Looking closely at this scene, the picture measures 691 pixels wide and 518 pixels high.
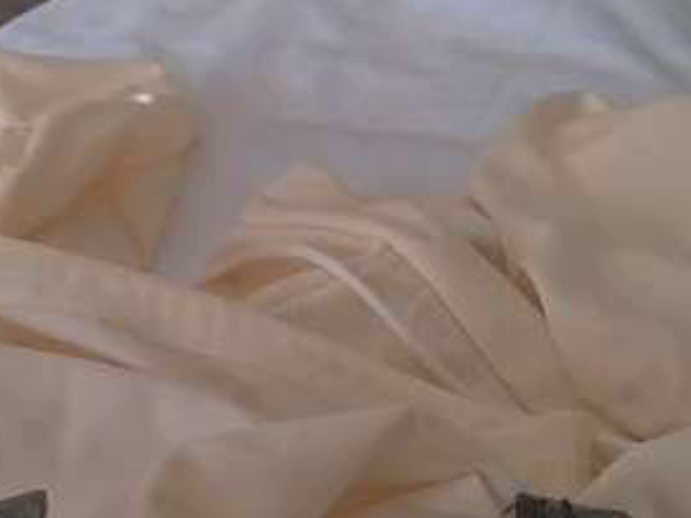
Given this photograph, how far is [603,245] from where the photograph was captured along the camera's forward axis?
0.366 meters

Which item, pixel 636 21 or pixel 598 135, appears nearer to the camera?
pixel 598 135

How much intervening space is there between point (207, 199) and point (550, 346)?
18.0cm

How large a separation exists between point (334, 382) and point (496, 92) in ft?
0.959

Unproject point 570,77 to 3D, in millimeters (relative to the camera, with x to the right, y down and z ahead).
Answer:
(120, -98, 558)

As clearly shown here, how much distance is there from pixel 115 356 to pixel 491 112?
29.9 centimetres

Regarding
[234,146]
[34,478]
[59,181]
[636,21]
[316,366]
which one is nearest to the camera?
[34,478]

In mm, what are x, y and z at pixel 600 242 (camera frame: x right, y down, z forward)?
(90, -6, 368)

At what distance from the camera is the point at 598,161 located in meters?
0.423

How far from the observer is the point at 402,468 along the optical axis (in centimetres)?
27.5

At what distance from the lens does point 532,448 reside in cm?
28.7

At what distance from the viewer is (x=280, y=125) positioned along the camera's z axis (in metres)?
0.520

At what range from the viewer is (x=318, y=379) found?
299mm

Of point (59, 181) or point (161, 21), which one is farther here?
point (161, 21)

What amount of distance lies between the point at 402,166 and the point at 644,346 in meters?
0.173

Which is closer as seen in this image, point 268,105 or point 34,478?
point 34,478

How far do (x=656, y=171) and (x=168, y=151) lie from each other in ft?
0.714

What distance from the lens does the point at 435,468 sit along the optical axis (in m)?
0.279

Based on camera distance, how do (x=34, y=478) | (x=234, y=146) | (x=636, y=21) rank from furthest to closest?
(x=636, y=21) → (x=234, y=146) → (x=34, y=478)

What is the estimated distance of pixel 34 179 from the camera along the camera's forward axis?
0.386m

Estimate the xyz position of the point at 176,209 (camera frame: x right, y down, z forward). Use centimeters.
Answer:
(-7.6, -2.2, 44.3)

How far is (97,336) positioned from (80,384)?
0.018m

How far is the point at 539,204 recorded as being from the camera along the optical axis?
1.349 feet
